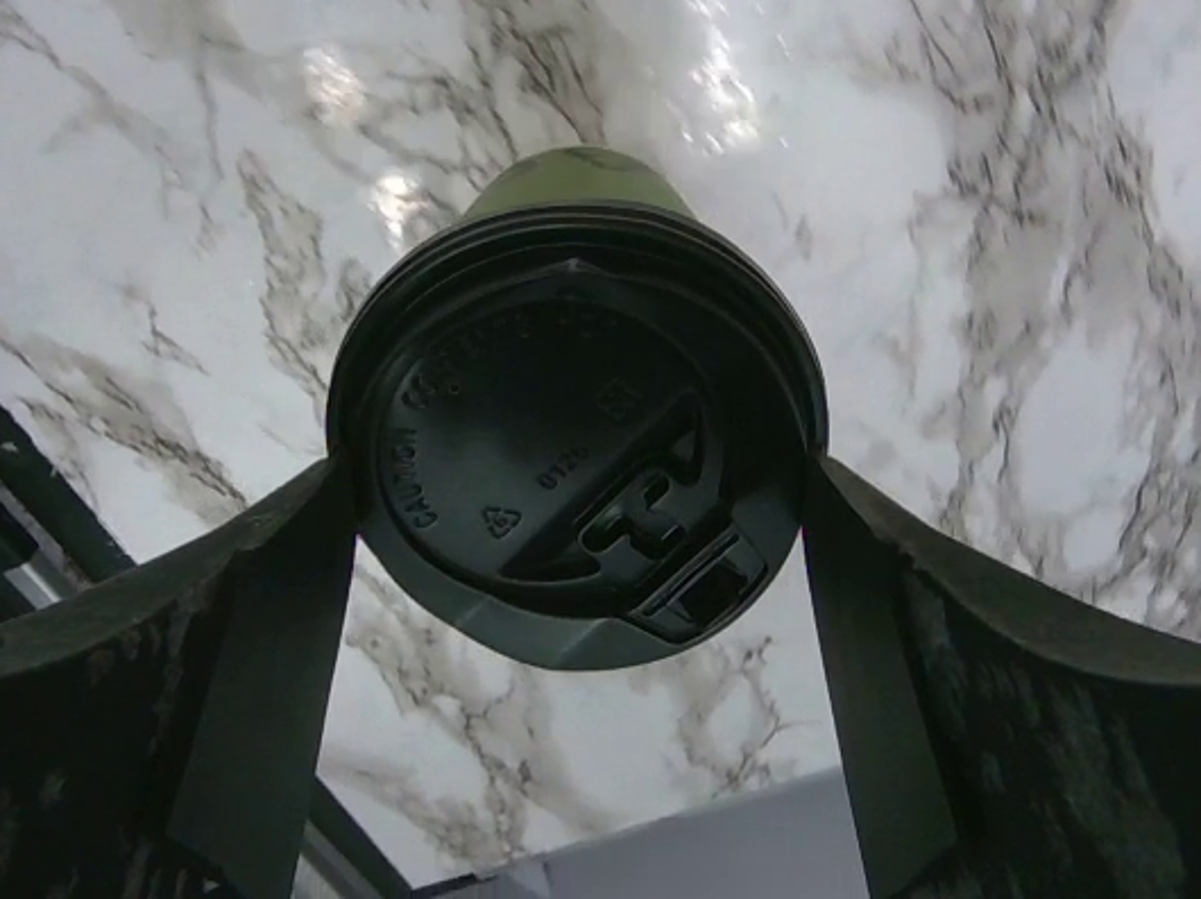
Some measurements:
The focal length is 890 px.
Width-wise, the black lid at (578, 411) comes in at 8.4cm.
